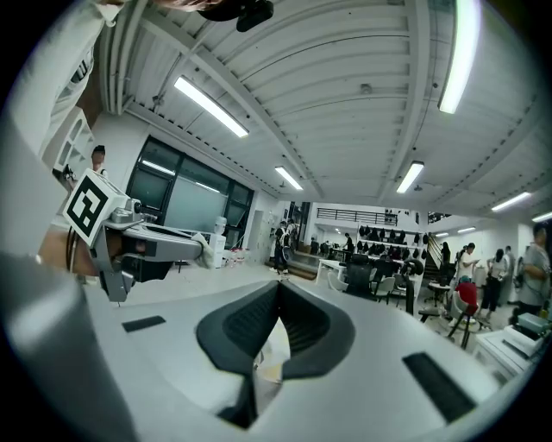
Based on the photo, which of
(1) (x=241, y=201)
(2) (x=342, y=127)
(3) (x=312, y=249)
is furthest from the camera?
(3) (x=312, y=249)

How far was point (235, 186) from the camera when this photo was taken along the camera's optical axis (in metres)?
4.15

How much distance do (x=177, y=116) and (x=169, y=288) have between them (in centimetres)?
302.5

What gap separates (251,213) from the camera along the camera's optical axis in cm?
446.4

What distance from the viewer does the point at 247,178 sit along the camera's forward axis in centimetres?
389.2

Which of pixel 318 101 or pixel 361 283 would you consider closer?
pixel 318 101

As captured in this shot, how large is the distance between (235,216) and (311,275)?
3.19m

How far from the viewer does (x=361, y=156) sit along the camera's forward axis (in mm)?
2082

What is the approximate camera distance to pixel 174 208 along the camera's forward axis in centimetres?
262.1

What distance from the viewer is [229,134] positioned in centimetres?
221.3

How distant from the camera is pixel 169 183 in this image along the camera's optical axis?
2430mm

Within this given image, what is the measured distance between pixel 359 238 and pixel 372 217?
14.664 feet

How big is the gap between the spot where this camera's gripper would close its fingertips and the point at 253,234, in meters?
4.26

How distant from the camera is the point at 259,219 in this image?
423.9 cm

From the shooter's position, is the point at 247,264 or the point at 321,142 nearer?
the point at 321,142

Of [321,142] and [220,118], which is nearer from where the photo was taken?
[220,118]

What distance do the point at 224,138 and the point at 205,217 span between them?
2.13m

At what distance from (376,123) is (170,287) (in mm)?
3884

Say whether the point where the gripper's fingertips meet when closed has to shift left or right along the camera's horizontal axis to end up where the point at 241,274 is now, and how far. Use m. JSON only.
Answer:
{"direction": "left", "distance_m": 0.946}

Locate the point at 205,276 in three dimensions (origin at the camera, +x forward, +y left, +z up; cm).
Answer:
(238.1, 156.6, -121.9)

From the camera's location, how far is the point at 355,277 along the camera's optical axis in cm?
214.3

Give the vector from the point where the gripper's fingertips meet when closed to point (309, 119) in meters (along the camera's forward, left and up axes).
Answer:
(1.503, -0.425, 1.494)

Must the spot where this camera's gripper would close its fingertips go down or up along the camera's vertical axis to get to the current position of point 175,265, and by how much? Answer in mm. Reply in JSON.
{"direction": "down", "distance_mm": 1003}

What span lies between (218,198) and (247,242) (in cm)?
169.9

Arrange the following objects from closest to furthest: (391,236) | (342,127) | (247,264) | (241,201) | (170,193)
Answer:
(342,127), (170,193), (391,236), (247,264), (241,201)

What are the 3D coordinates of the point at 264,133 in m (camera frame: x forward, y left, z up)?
(2.095, 0.290, 1.533)

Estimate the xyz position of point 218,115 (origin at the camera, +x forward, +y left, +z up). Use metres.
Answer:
(1.330, 0.798, 1.334)
